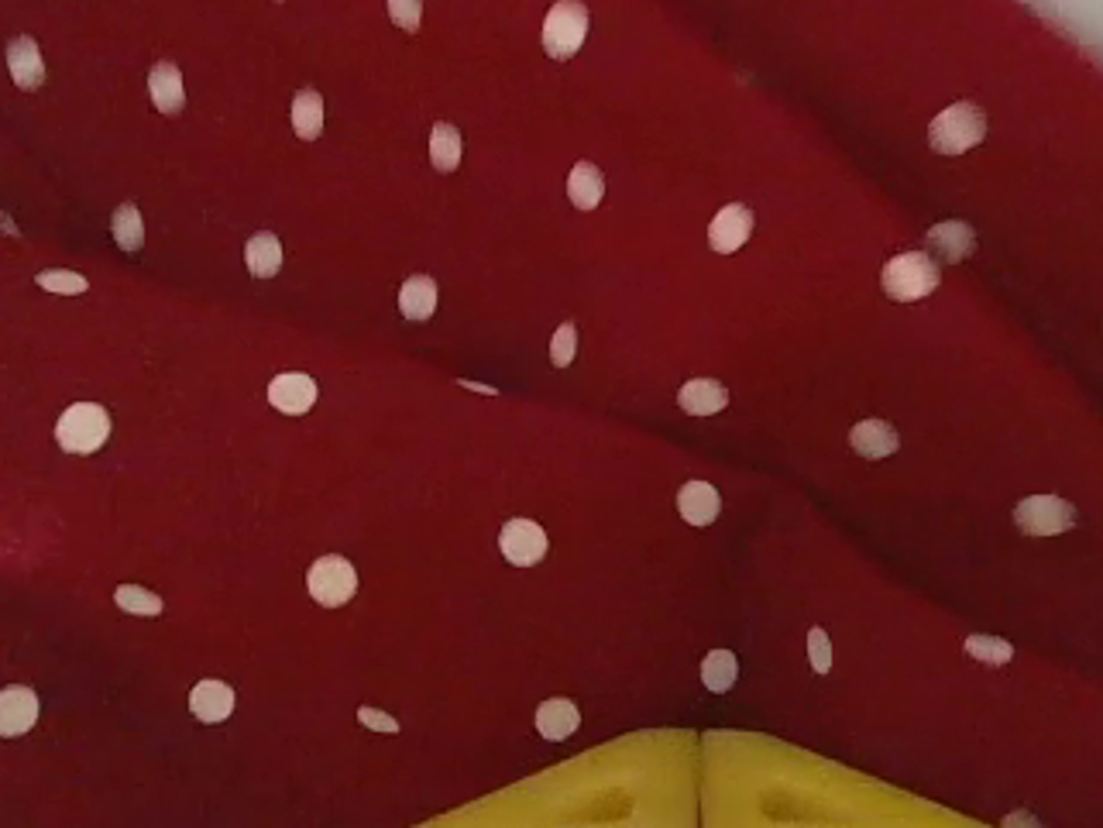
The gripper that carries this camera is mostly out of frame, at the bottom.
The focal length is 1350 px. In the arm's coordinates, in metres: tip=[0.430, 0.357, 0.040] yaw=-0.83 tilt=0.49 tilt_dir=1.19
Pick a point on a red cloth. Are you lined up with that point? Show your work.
Red cloth: at (286, 331)
Going straight down, the gripper lands at: (736, 741)
Error right in the picture ≈ -0.041 m
Error up in the picture ≈ 0.032 m
Picture right, in the arm's axes = (cos(yaw), sin(yaw)) = (cos(-0.83), sin(-0.83)) = (0.675, -0.738)
Picture up, in the arm's axes = (-sin(yaw), cos(yaw)) = (0.738, 0.675)
Move = error right × picture right + error up × picture up = -0.041 × (0.675, -0.738) + 0.032 × (0.738, 0.675) = (-0.004, 0.052) m
New position = tip + move = (0.430, 0.357) + (-0.004, 0.052) = (0.426, 0.409) m
Length of the move = √((-0.004)² + 0.052²) = 0.052 m
Lined up (within 0.02 m)? 0.052 ≥ 0.02, so no
